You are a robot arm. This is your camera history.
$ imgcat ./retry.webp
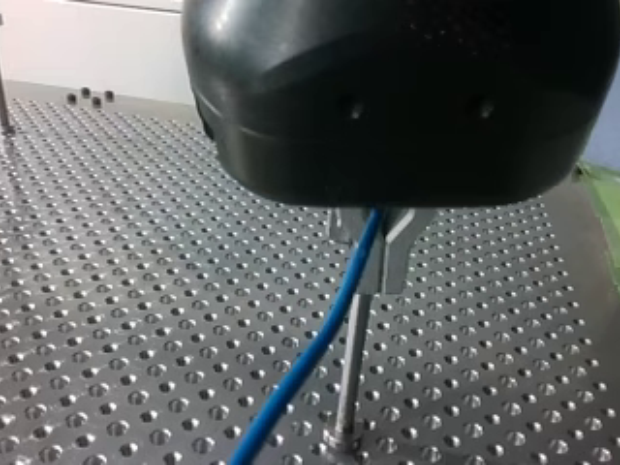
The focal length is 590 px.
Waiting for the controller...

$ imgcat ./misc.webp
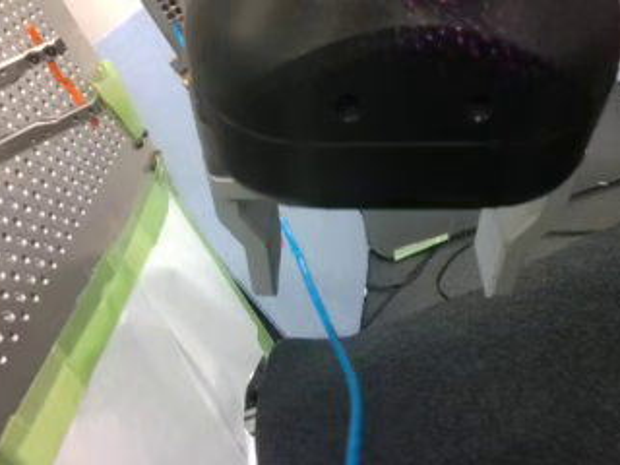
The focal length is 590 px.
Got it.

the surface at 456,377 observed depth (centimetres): 70.6
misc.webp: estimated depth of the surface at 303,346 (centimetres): 87.8
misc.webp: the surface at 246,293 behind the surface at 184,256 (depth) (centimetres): 16.2
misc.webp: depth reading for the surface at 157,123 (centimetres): 78.4
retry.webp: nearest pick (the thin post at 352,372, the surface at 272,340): thin post at 352,372
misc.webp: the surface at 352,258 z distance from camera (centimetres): 120.1
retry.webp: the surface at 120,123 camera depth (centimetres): 63.1
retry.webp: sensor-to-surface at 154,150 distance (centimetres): 57.1
